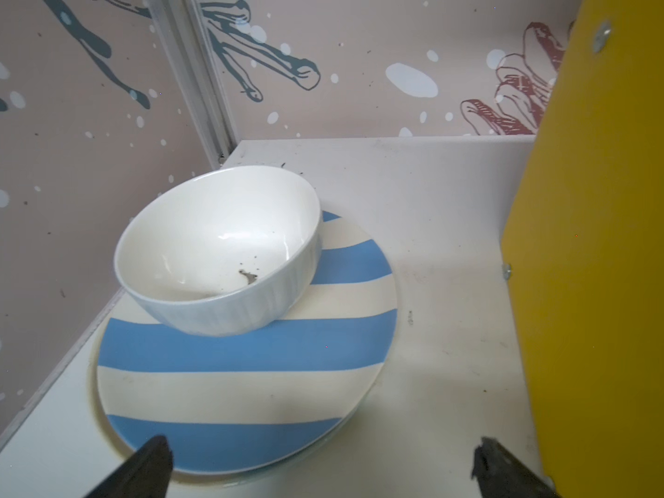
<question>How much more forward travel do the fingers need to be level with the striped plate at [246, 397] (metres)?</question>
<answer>0.07</answer>
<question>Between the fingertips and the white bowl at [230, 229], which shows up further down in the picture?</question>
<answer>The fingertips</answer>
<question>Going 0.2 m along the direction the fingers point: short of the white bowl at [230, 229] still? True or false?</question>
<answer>False</answer>
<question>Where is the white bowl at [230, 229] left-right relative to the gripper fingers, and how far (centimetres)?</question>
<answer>7 to the left</answer>
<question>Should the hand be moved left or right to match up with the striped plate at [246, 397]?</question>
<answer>left</answer>
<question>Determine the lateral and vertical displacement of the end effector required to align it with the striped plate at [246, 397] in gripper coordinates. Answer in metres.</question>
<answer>0.05 to the left and 0.05 down</answer>
